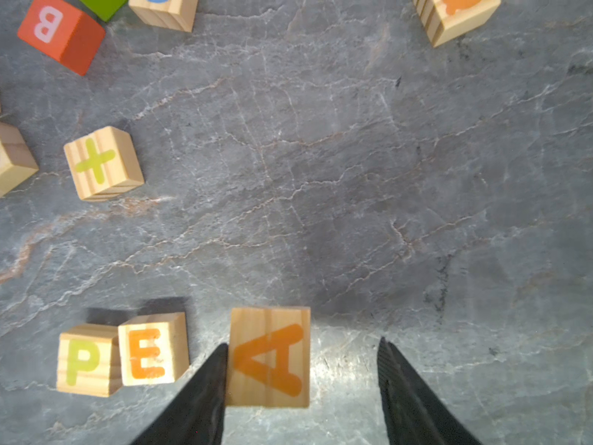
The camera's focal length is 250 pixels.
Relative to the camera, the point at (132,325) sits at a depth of 13.4 cm.
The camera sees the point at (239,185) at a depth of 14.3 cm.
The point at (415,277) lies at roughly 13.5 cm from the camera.
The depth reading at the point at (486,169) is 13.2 cm.
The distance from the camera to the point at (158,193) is 14.7 cm.
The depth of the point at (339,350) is 13.8 cm.
